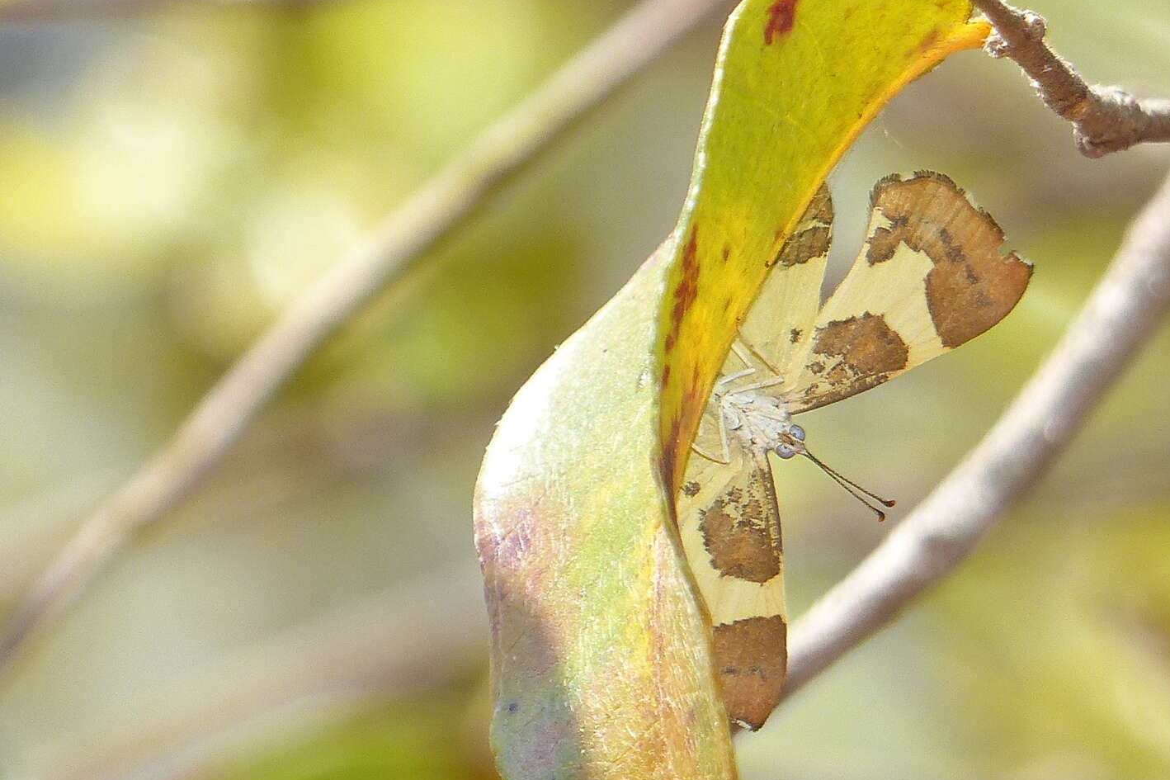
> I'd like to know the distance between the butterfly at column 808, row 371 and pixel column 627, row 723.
2.8 centimetres
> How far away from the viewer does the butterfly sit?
14.0 centimetres
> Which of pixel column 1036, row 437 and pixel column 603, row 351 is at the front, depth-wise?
pixel column 603, row 351
